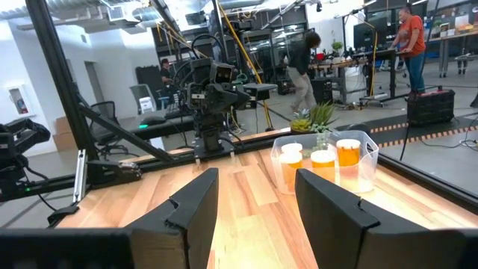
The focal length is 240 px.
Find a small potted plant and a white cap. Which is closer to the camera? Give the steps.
Small potted plant: pixel (301, 123), depth ≈ 71.2 cm
White cap: pixel (351, 144), depth ≈ 50.2 cm
Comparison: 50.2 < 71.2
Closer: white cap
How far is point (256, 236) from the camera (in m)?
0.388
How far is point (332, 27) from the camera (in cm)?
501.1
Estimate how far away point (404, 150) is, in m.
2.458
